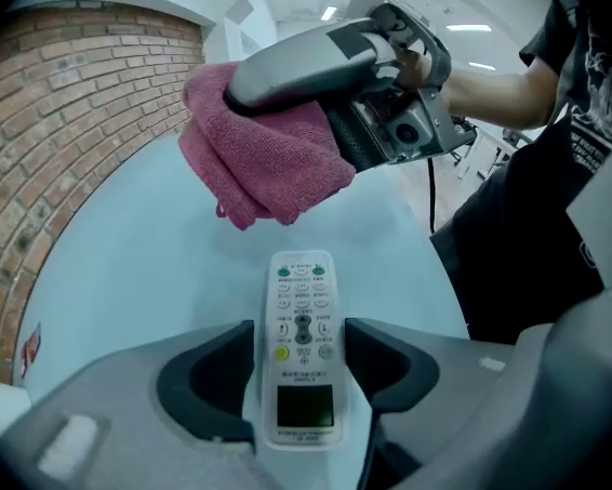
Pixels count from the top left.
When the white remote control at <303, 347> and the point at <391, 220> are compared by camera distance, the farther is the point at <391, 220>.
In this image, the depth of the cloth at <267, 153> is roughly 7.6 cm.
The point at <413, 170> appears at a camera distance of 191.0 cm.
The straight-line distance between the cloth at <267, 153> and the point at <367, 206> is 14.4 cm.
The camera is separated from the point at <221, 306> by 11.7 cm.
